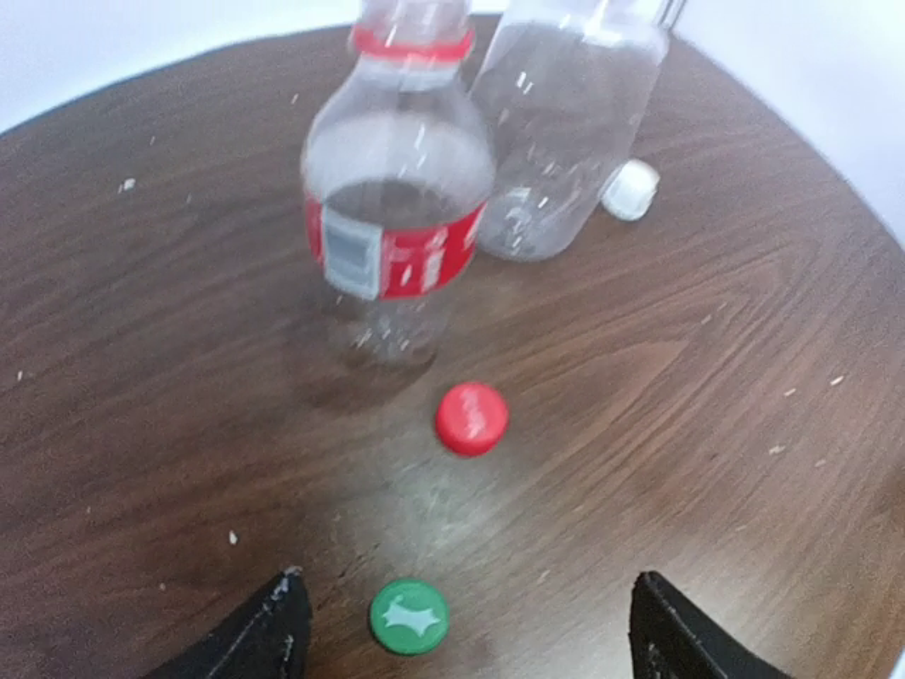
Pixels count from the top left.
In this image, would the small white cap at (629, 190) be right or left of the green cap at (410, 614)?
right
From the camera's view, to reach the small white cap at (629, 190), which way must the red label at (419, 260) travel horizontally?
right
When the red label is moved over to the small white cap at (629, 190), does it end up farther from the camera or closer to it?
farther
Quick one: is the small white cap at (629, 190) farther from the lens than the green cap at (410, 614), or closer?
farther
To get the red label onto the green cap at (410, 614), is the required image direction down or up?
down
